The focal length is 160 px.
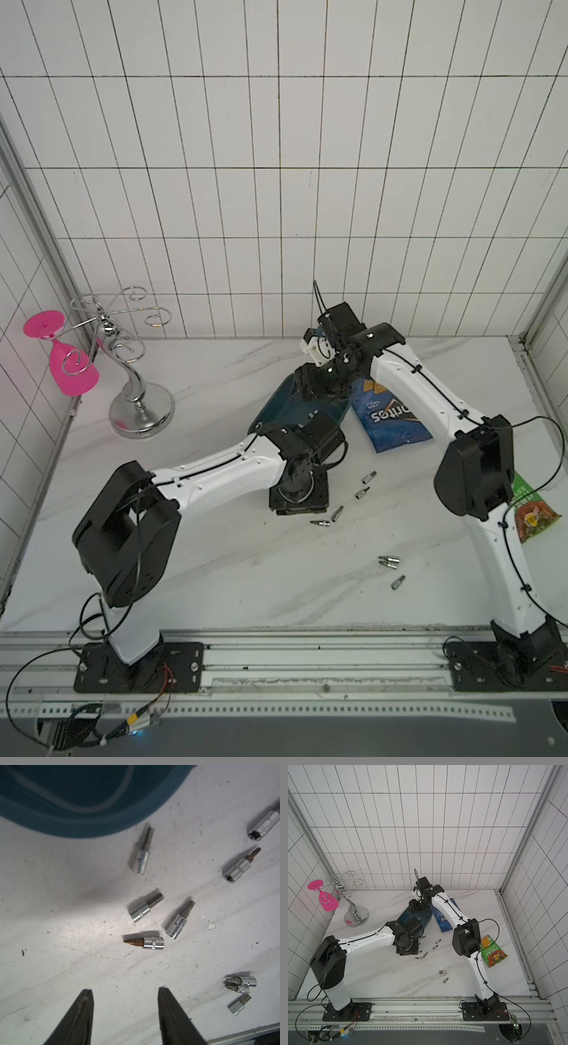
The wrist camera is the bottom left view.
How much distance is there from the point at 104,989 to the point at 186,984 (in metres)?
0.099

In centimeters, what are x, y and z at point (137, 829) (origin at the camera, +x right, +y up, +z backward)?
(-0.3, 5.4, -12.0)

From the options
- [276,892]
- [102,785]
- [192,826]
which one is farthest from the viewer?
[276,892]

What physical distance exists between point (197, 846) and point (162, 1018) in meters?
0.121

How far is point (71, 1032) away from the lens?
5.9 centimetres

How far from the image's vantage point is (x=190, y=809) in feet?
0.416

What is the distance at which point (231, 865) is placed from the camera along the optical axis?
0.516 ft

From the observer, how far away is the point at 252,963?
0.219 meters

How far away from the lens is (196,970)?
0.642ft

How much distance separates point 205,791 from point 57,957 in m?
0.176

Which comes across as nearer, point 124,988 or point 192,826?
point 192,826

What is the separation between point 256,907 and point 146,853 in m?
0.139

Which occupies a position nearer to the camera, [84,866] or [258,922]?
[84,866]

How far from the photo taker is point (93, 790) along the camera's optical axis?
3.92 inches

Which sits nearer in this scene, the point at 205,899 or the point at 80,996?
the point at 80,996

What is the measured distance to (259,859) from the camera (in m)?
0.163

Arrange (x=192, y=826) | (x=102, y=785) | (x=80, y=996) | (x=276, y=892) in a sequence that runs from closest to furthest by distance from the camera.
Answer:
(x=80, y=996)
(x=102, y=785)
(x=192, y=826)
(x=276, y=892)

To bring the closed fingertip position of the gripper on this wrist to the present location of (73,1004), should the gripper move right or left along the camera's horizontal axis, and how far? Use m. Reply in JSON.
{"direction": "left", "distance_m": 0.020}

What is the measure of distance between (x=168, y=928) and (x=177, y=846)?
0.070 metres

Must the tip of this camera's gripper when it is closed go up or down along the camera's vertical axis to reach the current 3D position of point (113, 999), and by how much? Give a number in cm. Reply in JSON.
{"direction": "down", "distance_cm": 4.9}

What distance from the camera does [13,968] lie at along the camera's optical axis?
12.6 centimetres

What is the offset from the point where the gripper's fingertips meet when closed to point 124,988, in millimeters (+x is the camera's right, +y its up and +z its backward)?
(-5, -35, -79)

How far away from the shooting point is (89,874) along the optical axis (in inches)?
4.71

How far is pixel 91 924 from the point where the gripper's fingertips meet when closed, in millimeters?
61

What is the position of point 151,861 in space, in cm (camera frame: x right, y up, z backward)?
(0.9, 3.4, -13.2)

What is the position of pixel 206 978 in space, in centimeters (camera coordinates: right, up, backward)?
(8.0, -8.4, -20.6)
